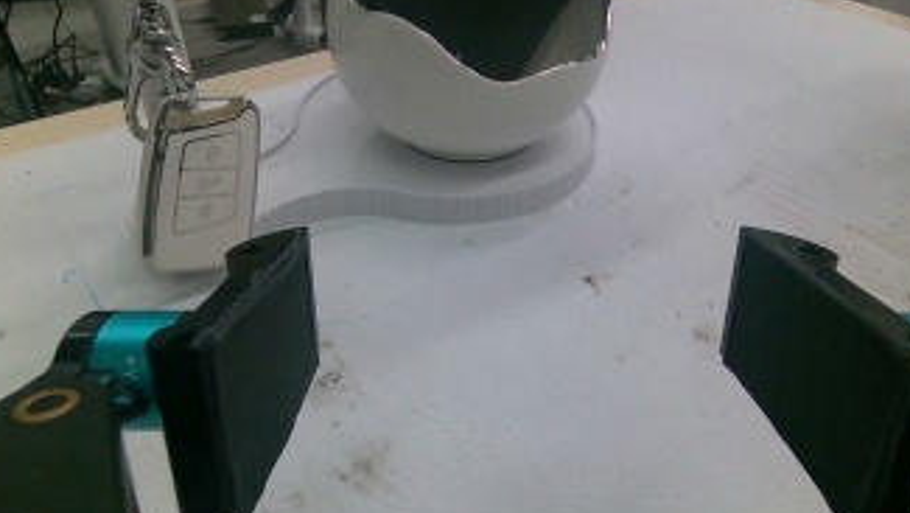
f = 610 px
Query: Find the depth of the fob at [197, 183]. In cm, please. Roughly is fine.
Result: 24
Query: How far off is the bowl at [469, 23] from whoever took this picture (cm)? Roughly is fine.
Result: 28
Query: Let me check the distance from the fob at [197, 183] to the bowl at [469, 23]. In cm, please. Roughly is fine.
Result: 14
Query: What does the fob at [197, 183] measure lengthwise (cm)? Roughly is fine.
Result: 7
